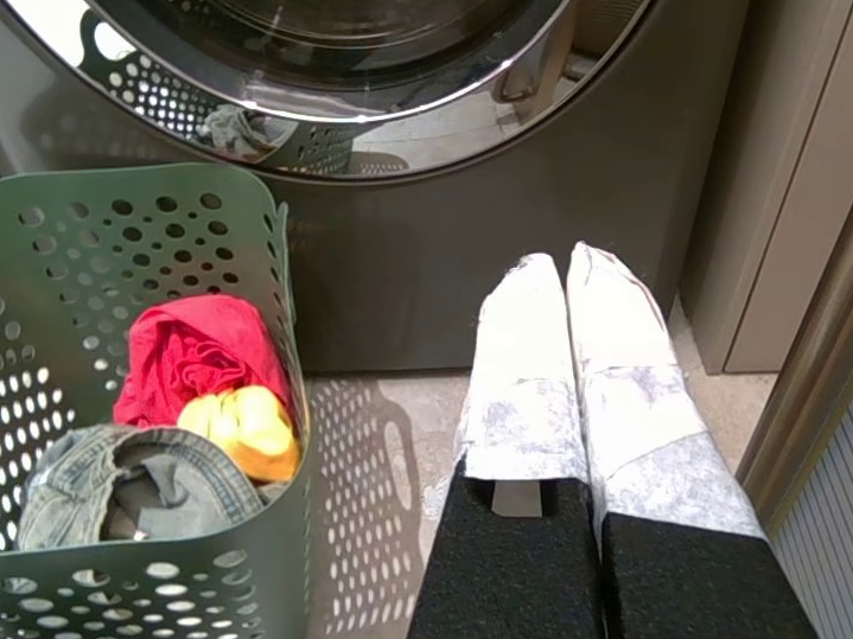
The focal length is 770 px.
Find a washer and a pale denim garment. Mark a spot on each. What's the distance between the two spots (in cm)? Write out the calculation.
Washer: pixel (435, 44), depth ≈ 60.4 cm
Pale denim garment: pixel (131, 483), depth ≈ 60.4 cm
Offset across the image ≈ 42.3 cm
Depth offset = 60.4 - 60.4 = 0.0 cm
Total distance = √(offset across the image² + depth offset²) = √(42.3² + 0.0²) = 42.3 cm
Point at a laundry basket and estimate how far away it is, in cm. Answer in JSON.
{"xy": [51, 251], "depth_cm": 67.8}
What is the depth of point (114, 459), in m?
0.59
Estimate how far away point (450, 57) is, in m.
0.61
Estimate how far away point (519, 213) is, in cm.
72.3
